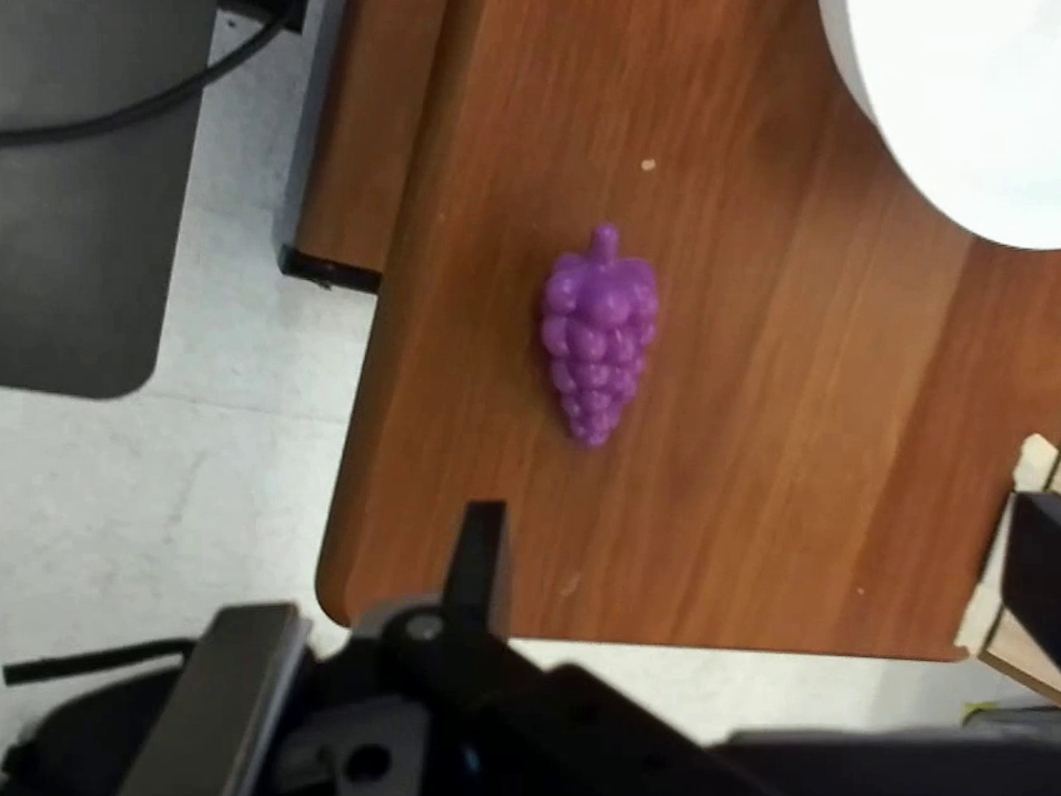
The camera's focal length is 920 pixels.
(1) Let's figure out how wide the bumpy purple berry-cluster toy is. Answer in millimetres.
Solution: 40mm
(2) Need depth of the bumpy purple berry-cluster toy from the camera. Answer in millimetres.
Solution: 310mm
